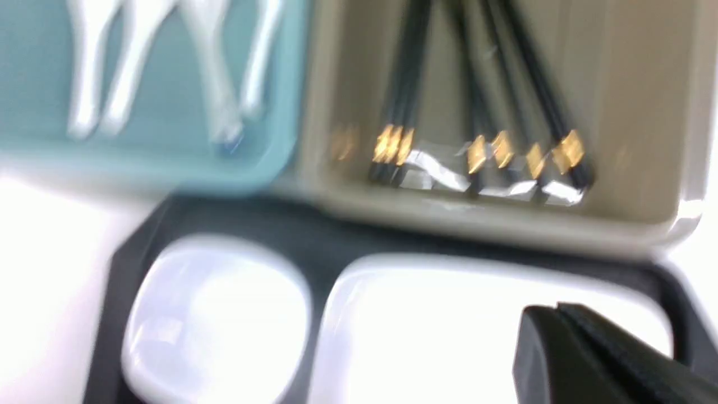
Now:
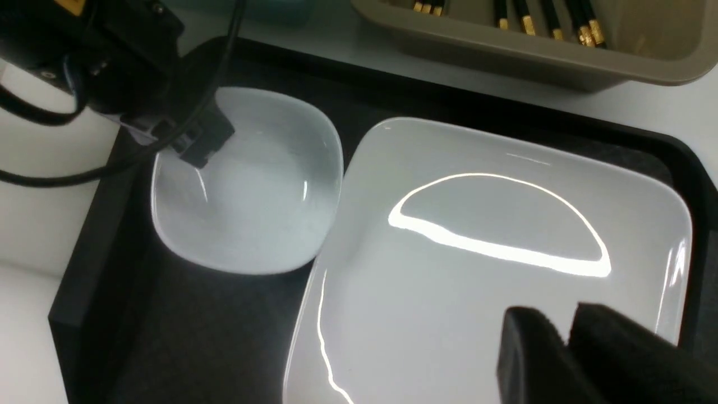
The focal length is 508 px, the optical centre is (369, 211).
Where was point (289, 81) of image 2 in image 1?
[259, 223]
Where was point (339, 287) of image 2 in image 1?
out of view
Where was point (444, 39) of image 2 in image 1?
[405, 218]
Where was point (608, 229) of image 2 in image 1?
hidden
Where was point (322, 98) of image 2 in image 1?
[293, 239]
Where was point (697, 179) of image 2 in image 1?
[681, 307]
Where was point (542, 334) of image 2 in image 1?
on the gripper
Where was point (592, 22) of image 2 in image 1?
[569, 138]
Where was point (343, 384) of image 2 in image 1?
out of view
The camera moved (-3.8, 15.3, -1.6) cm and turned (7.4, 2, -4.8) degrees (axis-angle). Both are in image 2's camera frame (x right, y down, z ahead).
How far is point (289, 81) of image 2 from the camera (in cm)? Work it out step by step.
Match in image 1: (259, 223)
Lens distortion: small
Corrected for the turn = (259, 223) rotated by (-7.4, -2, 4.8) degrees = (236, 279)
Disparity in y = 279 - 81 = 198 px
Pixels from centre = 279 - 211 = 68 px
Depth = (focal length * move down - pixels from centre * move ahead) / disparity = (508 * 15.3 - 68 * (-1.6)) / 198 = (7772.4 - (-108.8)) / 198 = 7881.2 / 198 = 39.8 cm
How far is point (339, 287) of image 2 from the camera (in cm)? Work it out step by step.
Match in image 1: out of view, so can't triangulate
Depth by eye ≈ 35.9 cm
